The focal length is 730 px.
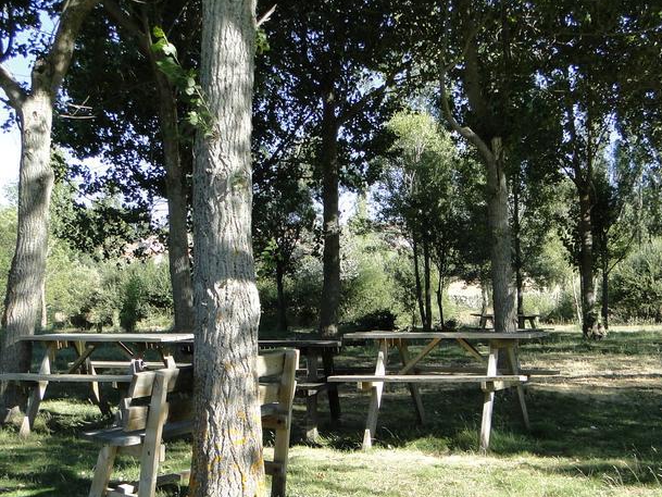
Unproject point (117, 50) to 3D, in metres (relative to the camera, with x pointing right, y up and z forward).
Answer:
(-4.12, 3.80, 14.66)

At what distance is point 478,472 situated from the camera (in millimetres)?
5773

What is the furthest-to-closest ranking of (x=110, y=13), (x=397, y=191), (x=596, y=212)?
1. (x=397, y=191)
2. (x=596, y=212)
3. (x=110, y=13)

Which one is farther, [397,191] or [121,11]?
[397,191]

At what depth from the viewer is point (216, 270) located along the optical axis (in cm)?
412

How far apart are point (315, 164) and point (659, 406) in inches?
520

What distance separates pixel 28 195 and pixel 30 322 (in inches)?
57.5

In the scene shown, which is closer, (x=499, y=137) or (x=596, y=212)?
(x=499, y=137)

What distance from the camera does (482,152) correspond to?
10.7 metres

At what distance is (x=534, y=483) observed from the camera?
531 centimetres

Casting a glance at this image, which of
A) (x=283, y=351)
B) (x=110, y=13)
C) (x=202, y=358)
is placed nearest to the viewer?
(x=202, y=358)

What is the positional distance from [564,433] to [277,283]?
21280 millimetres

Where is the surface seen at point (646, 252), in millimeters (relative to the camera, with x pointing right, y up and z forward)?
(14519, -221, 33568)

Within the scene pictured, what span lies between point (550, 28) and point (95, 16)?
8.46 meters

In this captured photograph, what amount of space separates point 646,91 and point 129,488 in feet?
37.2

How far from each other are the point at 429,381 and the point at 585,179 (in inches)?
682

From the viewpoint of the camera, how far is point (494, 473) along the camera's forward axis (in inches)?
225

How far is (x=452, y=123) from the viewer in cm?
1066

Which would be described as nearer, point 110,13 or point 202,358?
point 202,358

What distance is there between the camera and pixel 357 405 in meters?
9.85

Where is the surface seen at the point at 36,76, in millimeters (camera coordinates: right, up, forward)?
(-3449, 1995, 8870)

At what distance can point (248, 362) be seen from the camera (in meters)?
4.10

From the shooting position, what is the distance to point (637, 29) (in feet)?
34.6
